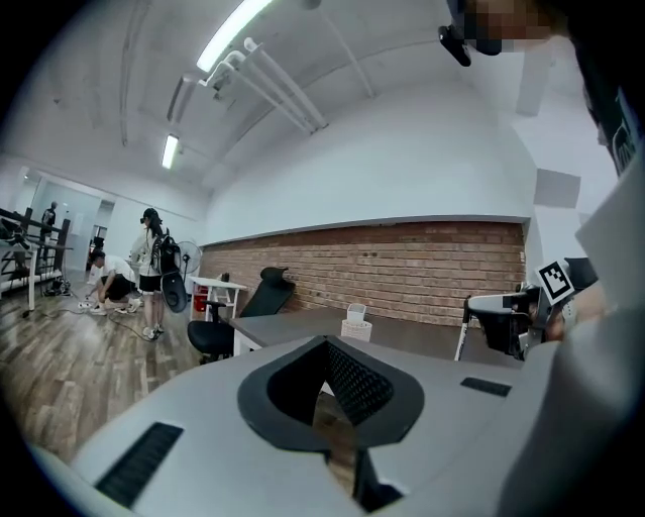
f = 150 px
(1) Which has the lower depth value, pixel 285,333 or pixel 390,327?
Solution: Pixel 285,333
(2) Tell me the distance from the camera to pixel 401,142.
Solution: 99.3 centimeters
(3) For the log: distance between pixel 285,333 and pixel 384,296?
Solution: 76.8 centimeters
(4) I'd like the distance from the camera to pixel 269,313.
Solution: 124.1 centimeters
(5) depth of pixel 384,296
Solution: 103.9 centimeters
(6) Can you tell how far pixel 378,310 is from the camera?
Solution: 104.1 centimeters
